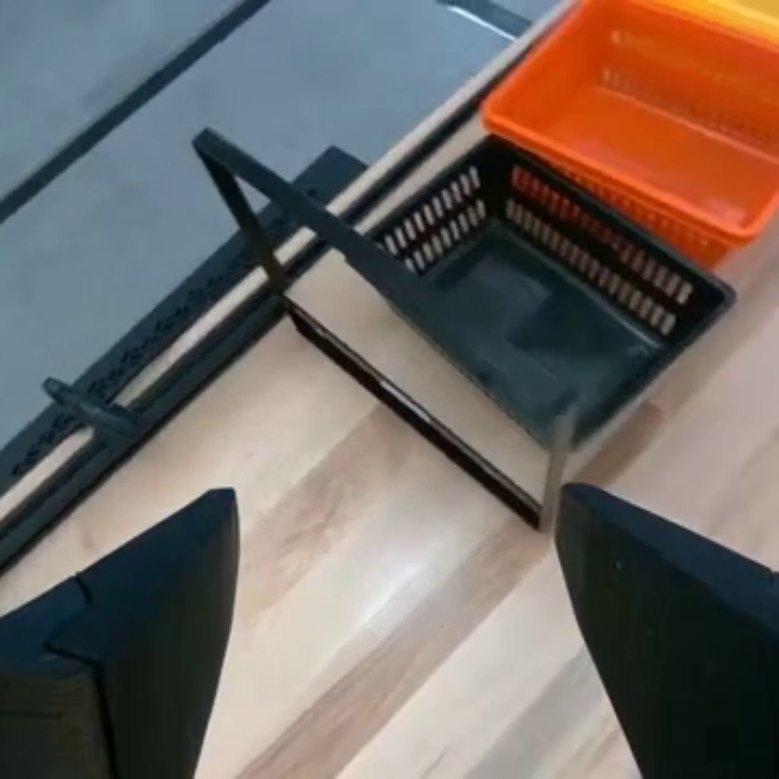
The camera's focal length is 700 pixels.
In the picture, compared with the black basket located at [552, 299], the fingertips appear lower.
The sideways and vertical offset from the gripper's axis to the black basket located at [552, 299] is 0.116 meters to the right and 0.030 meters down.
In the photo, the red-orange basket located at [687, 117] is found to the right of the gripper.
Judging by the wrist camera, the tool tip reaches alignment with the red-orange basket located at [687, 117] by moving up.
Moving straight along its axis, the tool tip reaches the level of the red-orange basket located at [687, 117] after 0.361 meters.
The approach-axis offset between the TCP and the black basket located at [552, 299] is 0.301 meters.
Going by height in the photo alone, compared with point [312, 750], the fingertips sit higher.
